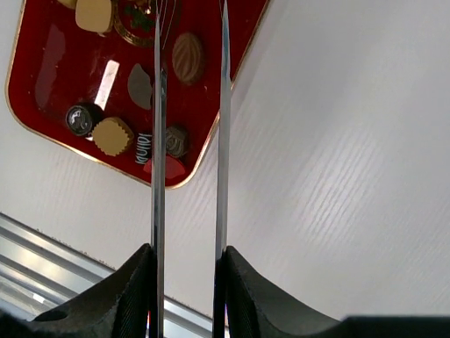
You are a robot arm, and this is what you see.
Determine if the end effector, advanced 12 centimetres along its pointing direction, would still be short of the red tray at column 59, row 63.
A. No
B. Yes
B

Distance the end effector must still advance to draw even with the chocolate at column 188, row 56?
A. 6.1 centimetres
B. 15.8 centimetres
C. 9.8 centimetres
D. 3.8 centimetres
B

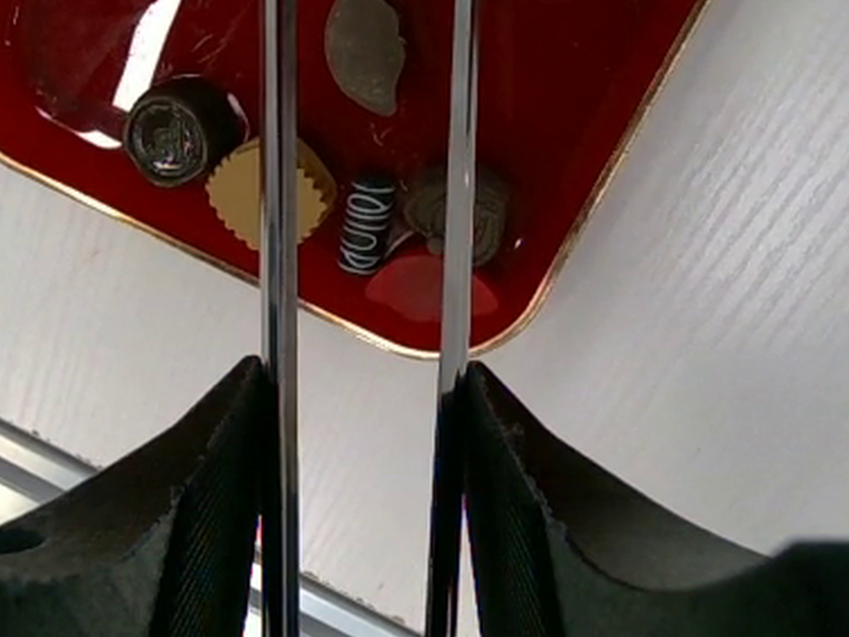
Determine if the end effector, advanced 5.1 centimetres along its pointing direction, would still be short of the chocolate at column 183, row 124.
A. No
B. Yes
B

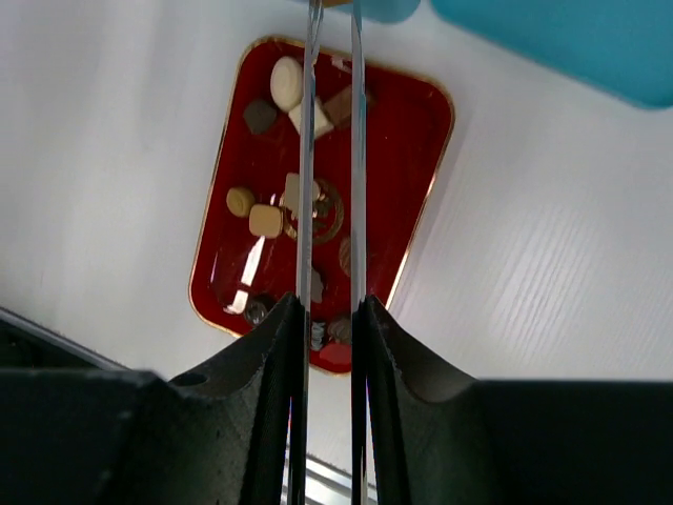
Determine if the end effector, advanced 10 centimetres along its pointing direction, would still be short of the red tray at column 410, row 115.
A. Yes
B. No
A

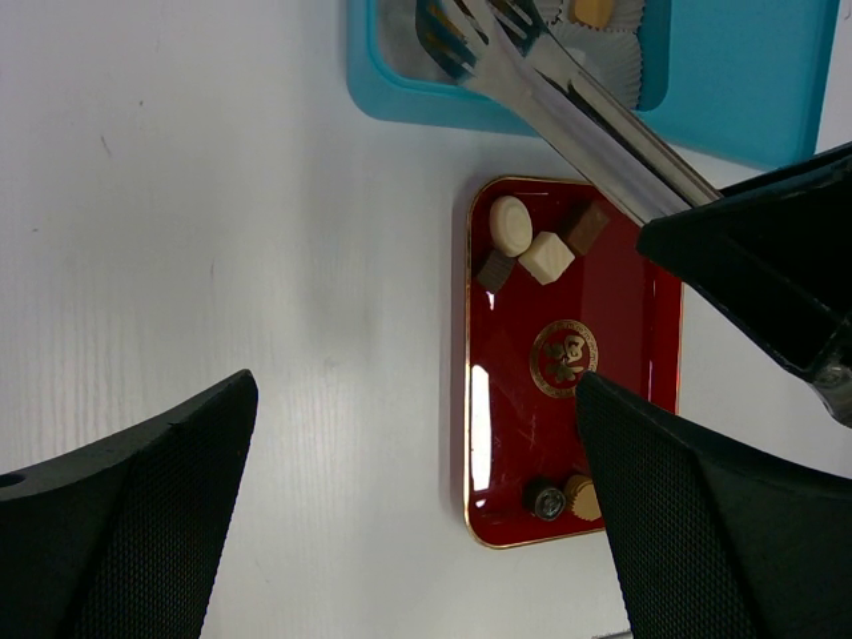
Determine if the end effector, advanced 7.8 centimetres along its pointing direction, would still be short of the red tray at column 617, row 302.
A. Yes
B. No
A

